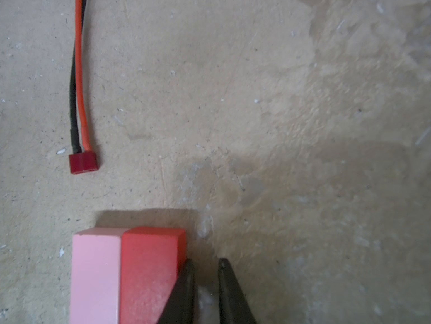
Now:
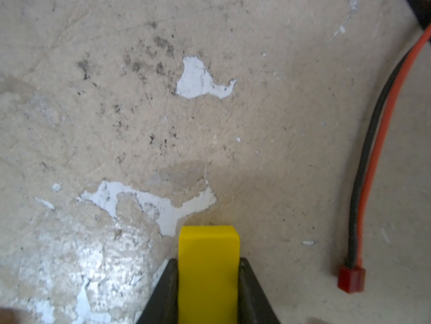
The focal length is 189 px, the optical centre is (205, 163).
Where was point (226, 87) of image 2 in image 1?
out of view
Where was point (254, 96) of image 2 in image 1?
[7, 67]
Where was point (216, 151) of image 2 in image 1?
out of view
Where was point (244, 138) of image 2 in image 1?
[7, 97]
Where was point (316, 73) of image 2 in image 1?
[41, 30]
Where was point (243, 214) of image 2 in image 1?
[15, 150]
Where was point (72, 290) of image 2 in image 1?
out of view
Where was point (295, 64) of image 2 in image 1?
[27, 32]
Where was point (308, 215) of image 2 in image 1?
[56, 131]
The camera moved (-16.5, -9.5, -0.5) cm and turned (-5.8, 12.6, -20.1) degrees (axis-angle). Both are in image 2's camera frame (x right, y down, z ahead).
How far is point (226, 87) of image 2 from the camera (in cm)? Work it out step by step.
Same point in image 1: out of view, so can't triangulate
Depth: about 10.2 cm
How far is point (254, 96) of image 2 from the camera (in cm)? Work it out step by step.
Same point in image 1: (7, 67)
Lens distortion: small, but non-square pixels can throw off triangulation
Depth: about 10.2 cm
